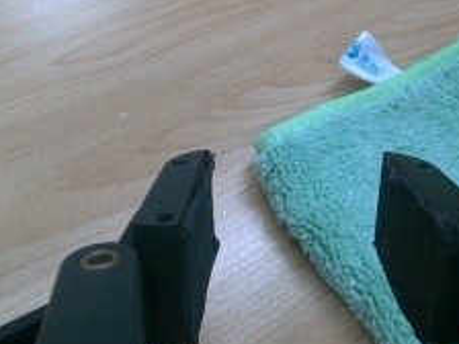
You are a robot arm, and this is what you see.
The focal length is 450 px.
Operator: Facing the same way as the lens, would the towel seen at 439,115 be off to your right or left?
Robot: Right.
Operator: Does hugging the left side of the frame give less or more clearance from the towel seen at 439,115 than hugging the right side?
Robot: More.
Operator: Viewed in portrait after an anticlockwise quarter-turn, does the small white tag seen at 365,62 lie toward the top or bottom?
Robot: Top.
